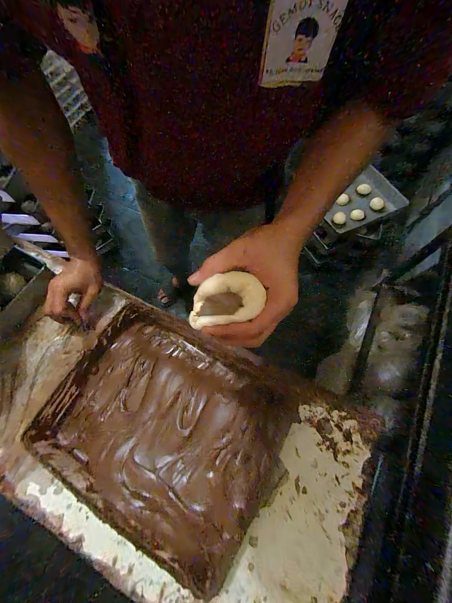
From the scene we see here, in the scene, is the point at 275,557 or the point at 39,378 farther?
the point at 39,378

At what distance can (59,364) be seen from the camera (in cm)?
48.4

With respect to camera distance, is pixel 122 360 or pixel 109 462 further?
pixel 122 360

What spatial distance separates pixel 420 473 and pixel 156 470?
15.63 inches

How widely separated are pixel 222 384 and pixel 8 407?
0.404 m

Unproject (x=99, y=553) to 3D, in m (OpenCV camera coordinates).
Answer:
(-0.192, 0.383, 0.366)

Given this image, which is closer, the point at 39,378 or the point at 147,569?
the point at 147,569

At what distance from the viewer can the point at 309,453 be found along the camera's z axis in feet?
1.346

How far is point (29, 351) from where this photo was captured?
1.620 ft

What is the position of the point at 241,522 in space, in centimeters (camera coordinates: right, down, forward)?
(2.2, 31.1, 34.0)

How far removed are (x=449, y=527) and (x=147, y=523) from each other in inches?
15.81

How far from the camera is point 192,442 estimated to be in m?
0.393

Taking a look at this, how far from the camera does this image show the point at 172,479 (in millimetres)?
369

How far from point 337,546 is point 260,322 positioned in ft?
1.288

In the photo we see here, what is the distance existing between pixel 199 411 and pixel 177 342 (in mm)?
142

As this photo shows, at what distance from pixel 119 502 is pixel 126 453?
6.1cm

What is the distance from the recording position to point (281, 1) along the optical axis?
6.89 inches

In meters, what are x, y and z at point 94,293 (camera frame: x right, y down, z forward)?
(-0.259, -0.016, 0.474)

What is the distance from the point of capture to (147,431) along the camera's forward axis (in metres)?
0.406

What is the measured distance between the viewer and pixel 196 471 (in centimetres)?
37.3

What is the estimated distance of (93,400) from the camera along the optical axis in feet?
1.419
